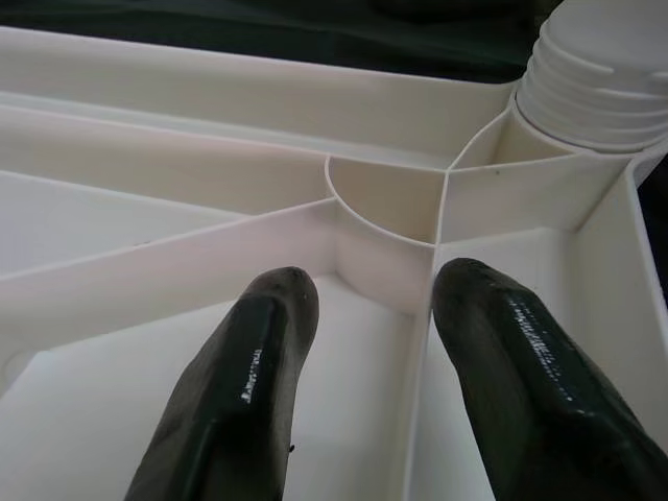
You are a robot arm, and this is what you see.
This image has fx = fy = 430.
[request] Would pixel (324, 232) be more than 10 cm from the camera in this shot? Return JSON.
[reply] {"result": true}
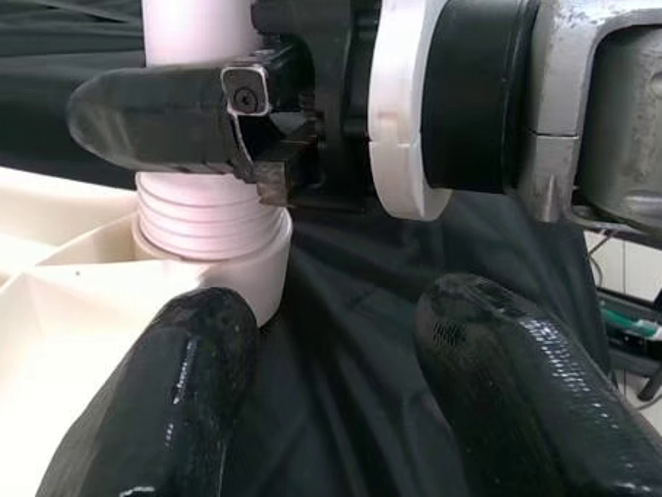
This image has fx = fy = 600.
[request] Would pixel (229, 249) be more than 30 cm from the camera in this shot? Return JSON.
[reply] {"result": false}
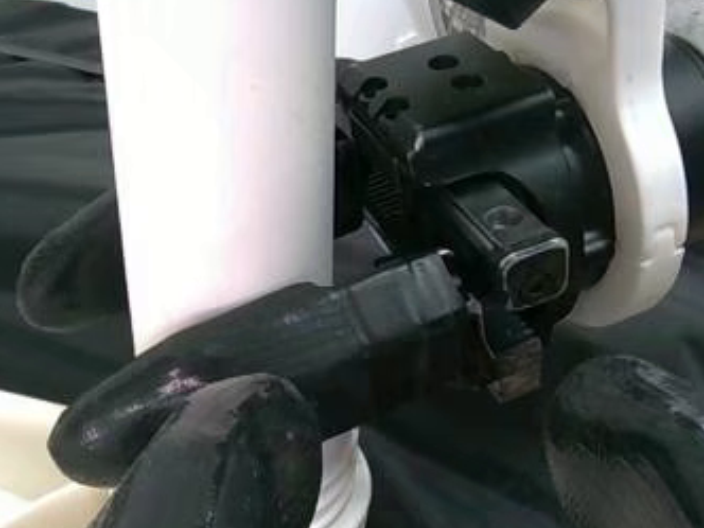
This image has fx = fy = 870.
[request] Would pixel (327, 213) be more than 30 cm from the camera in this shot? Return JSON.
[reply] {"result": false}
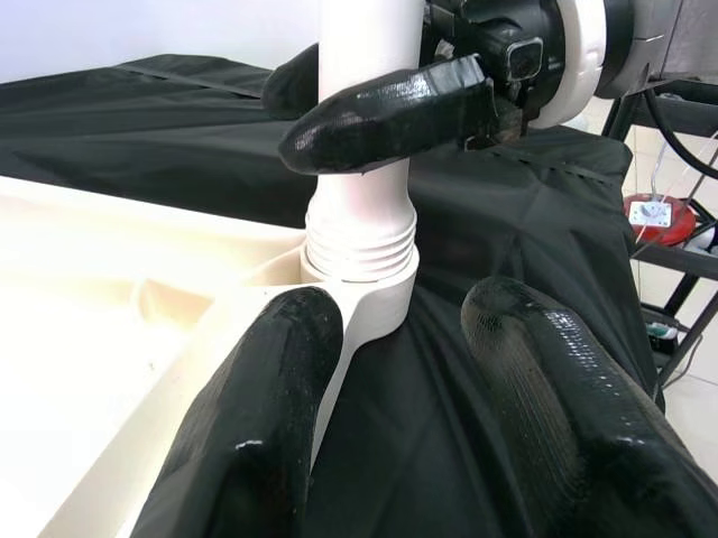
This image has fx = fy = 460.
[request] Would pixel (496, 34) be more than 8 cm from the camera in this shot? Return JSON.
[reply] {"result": true}
